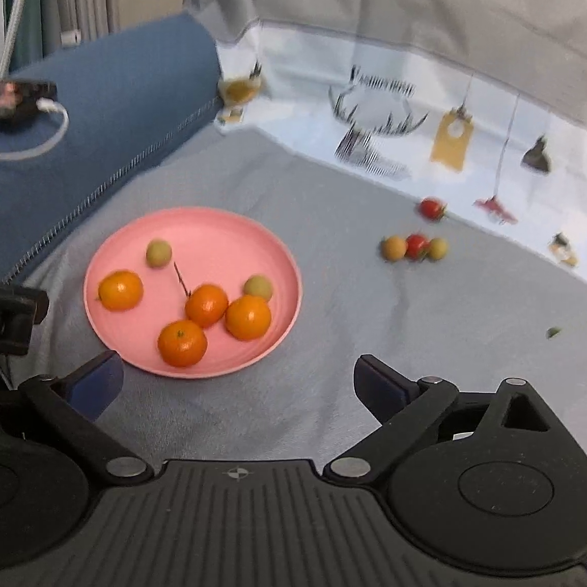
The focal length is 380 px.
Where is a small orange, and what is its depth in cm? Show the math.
Position in the image: (182, 340)
Endpoints: (171, 322), (192, 364)
Size in the image = sqrt((192 - 171)^2 + (364 - 322)^2) = 47 px
Physical size ≈ 3.7 cm
Distance = focal length * physical size / size in the image = 380 * 3.7 / 47 = 29.9 cm
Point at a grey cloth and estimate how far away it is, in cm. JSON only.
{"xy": [470, 317], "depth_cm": 36.1}
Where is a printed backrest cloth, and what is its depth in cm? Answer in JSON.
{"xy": [462, 70], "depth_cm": 49.7}
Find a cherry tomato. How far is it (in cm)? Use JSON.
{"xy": [430, 207], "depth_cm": 45.9}
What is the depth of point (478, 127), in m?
0.532
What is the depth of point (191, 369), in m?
0.300
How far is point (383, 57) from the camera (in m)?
0.549
